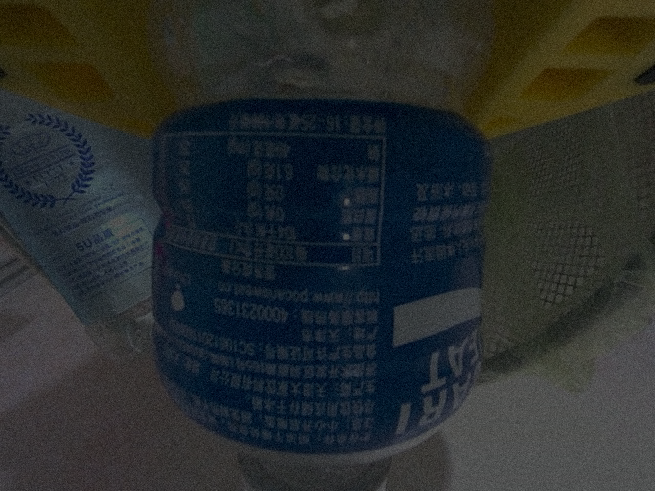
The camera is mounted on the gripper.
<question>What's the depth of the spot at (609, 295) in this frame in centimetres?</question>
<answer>10.7 cm</answer>
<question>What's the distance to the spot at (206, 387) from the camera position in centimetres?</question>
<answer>6.9 cm</answer>
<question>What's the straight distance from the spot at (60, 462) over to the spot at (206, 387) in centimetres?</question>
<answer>34.4 cm</answer>
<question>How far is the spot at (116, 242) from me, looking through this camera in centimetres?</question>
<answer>13.9 cm</answer>
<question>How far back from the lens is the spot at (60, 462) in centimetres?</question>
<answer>31.5 cm</answer>
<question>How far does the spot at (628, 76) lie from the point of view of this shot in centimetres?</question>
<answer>6.4 cm</answer>
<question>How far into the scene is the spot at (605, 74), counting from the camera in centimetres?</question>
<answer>6.4 cm</answer>
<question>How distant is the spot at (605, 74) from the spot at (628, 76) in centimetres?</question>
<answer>0.4 cm</answer>
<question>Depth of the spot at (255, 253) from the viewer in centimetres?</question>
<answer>6.2 cm</answer>
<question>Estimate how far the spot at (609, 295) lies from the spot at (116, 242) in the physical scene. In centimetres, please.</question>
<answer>15.4 cm</answer>
